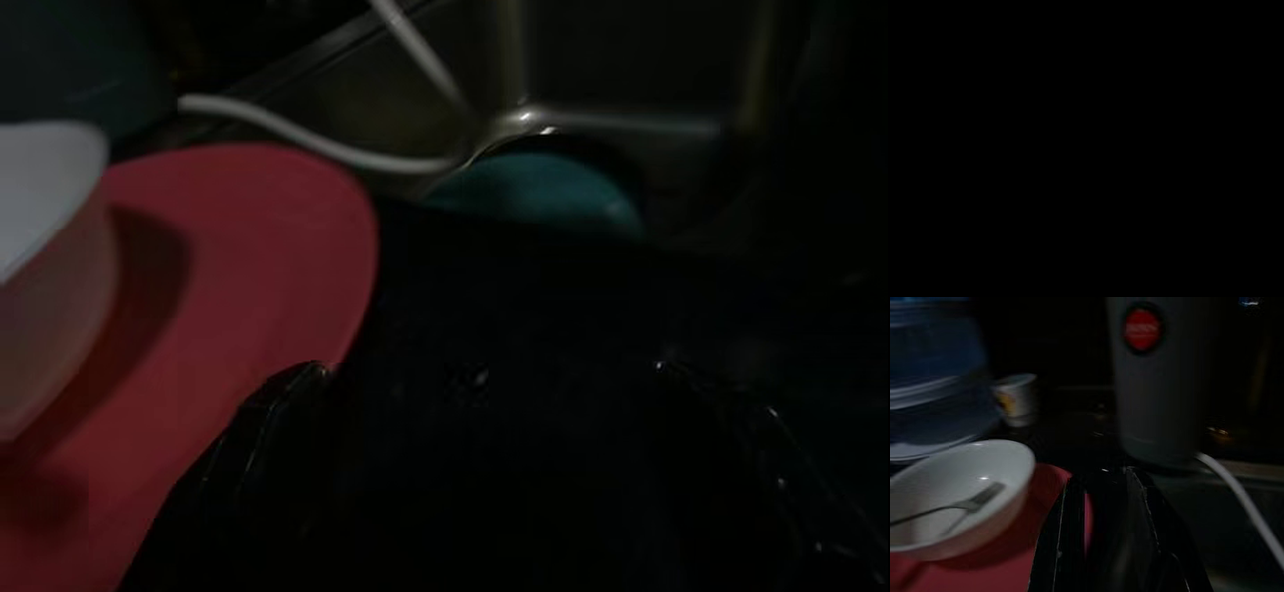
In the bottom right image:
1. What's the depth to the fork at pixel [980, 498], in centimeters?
26.8 cm
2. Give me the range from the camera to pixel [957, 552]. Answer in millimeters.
201 mm
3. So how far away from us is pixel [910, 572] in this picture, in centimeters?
20.4 cm
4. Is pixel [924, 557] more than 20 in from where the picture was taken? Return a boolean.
False
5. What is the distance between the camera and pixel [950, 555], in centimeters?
20.0 cm
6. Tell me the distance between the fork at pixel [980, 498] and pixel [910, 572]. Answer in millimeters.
84 mm
